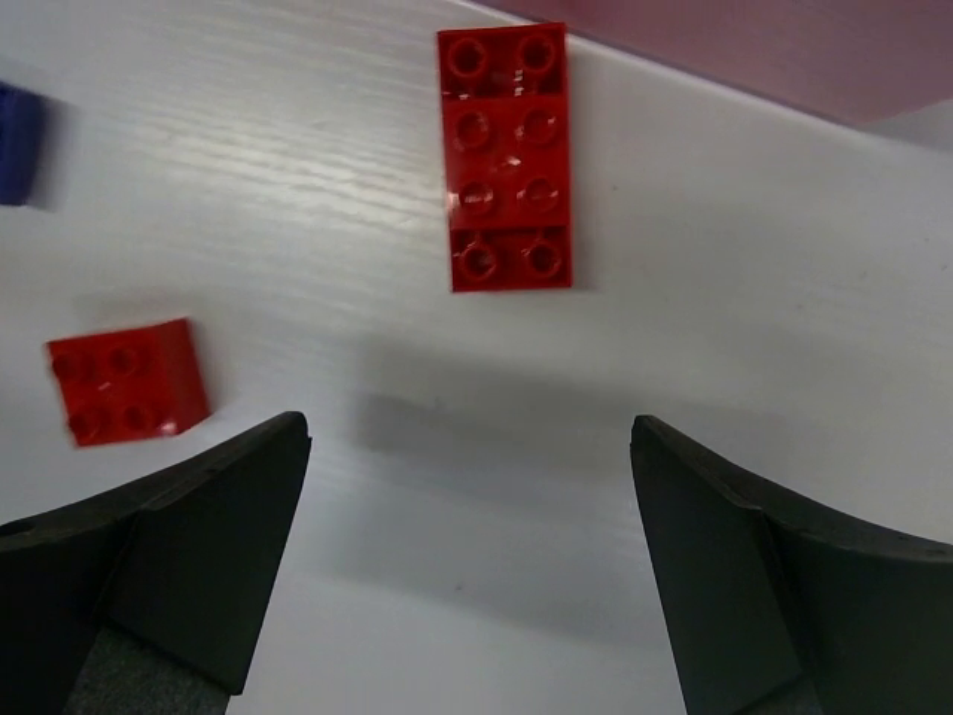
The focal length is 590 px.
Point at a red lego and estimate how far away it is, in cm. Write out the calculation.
Position in the image: (504, 75)
Edge pixels: (501, 29), (514, 288)
Size in pixels = √((514 − 501)² + (288 − 29)²) = 259 px
Actual size ≈ 6.2 cm
Distance from the camera = focal length × actual size / size in pixels = 590 × 6.2 / 259 = 14.1 cm
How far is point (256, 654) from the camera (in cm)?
19.6
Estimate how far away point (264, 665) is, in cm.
19.7
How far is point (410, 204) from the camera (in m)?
0.17
